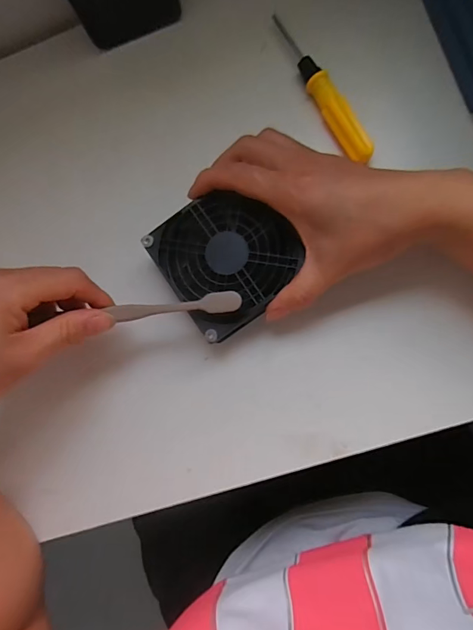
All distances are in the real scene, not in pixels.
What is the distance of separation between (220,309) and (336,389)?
10.5cm

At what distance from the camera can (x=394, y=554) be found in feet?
0.777

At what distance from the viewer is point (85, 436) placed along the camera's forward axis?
324 millimetres

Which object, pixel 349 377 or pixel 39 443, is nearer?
pixel 349 377

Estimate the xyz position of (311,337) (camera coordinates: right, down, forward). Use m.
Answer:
(0.055, 0.017, 0.300)

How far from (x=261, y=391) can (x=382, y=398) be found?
0.285ft

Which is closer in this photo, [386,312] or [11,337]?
[11,337]

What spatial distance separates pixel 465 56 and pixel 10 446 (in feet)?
1.448

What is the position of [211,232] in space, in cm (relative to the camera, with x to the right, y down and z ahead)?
(-1.8, -5.9, 28.7)

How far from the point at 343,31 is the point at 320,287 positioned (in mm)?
302

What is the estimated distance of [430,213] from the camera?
0.754 ft

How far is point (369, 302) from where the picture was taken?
291 millimetres

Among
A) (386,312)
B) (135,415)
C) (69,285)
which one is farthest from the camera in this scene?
(135,415)

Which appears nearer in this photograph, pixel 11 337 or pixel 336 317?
pixel 11 337

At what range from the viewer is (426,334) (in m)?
0.288

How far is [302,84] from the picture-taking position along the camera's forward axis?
12.17 inches

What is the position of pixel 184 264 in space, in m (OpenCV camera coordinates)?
(-0.037, -0.036, 0.289)

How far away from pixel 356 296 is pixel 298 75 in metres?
0.175

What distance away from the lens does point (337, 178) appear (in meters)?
0.243

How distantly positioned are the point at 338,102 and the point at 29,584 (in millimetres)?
423

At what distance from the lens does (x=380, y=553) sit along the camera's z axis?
0.791 ft

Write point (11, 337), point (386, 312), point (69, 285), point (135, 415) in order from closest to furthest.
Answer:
point (11, 337) < point (69, 285) < point (386, 312) < point (135, 415)

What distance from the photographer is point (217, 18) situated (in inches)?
12.75
